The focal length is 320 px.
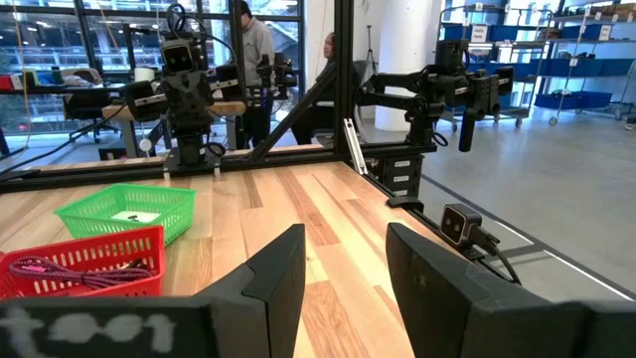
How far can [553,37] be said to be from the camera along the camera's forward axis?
13.572ft

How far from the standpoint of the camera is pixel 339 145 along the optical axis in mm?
822

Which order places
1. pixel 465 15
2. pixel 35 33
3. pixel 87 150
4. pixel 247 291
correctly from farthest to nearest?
pixel 465 15, pixel 35 33, pixel 87 150, pixel 247 291

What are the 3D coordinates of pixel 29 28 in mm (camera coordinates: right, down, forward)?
(-2930, -1546, 3210)

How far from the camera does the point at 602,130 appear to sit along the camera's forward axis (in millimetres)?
4313

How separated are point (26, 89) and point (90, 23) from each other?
35.81 inches

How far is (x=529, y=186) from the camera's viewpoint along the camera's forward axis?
2.591m

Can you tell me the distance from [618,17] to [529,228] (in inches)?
152.90

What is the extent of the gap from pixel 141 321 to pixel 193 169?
2.423 feet

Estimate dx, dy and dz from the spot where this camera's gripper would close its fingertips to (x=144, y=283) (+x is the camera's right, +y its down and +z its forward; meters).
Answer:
(-0.173, 0.075, 0.186)

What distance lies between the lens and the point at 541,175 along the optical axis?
2805 mm

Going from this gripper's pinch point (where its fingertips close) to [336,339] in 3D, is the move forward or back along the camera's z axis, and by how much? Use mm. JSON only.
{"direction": "forward", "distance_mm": 198}

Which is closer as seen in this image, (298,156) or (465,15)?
(298,156)

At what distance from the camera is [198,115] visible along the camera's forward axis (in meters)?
0.680

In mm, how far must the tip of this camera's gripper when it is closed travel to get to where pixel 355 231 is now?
397

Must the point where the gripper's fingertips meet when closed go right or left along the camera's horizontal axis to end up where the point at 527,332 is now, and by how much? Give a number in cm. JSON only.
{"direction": "right", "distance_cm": 1.9}

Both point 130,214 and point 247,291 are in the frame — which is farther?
point 130,214

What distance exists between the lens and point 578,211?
2.184 metres

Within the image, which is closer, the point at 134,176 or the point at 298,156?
the point at 134,176

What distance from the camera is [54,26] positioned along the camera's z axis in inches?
127.65

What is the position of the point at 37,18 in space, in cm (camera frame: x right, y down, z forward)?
(-284.7, -164.4, 320.5)

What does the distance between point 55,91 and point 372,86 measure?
11.749ft

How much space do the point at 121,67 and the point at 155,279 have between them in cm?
391.2

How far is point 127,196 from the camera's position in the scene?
0.533 m

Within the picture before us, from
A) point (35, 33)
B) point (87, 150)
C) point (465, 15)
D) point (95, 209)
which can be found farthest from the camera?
point (465, 15)

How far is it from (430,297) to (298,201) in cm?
53.5

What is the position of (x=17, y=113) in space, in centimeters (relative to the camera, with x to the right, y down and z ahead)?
(-313.7, -70.7, 329.5)
